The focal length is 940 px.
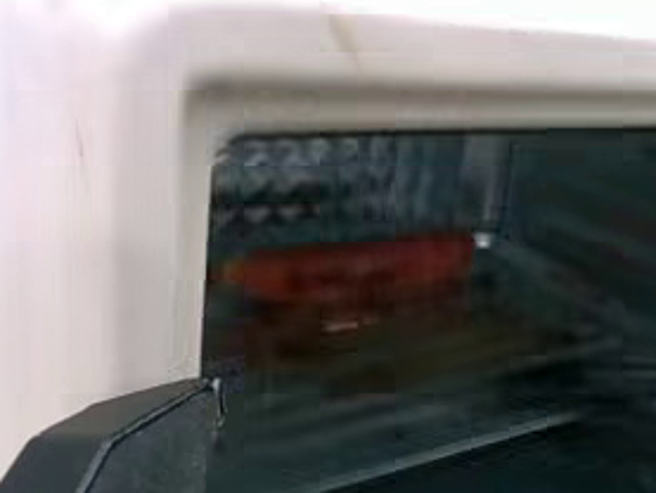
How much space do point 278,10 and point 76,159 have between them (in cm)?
3.1

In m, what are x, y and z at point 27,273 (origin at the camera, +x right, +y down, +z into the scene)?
(-0.041, 0.004, 0.137)

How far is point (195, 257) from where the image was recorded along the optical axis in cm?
12.9

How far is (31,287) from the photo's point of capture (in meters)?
0.137

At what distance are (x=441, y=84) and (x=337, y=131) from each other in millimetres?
17

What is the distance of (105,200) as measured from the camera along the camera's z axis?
12.2 cm

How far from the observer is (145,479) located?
0.274 ft

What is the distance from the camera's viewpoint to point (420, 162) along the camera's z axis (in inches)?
17.44

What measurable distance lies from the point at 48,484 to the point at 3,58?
8.2cm

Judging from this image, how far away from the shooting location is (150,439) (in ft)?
0.280

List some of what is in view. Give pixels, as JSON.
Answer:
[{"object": "sausage", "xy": [342, 269]}]

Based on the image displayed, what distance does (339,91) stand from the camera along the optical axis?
0.132 metres

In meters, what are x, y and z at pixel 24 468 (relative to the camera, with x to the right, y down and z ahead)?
(-0.024, 0.018, 0.078)

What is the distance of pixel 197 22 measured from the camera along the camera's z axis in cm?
11.8
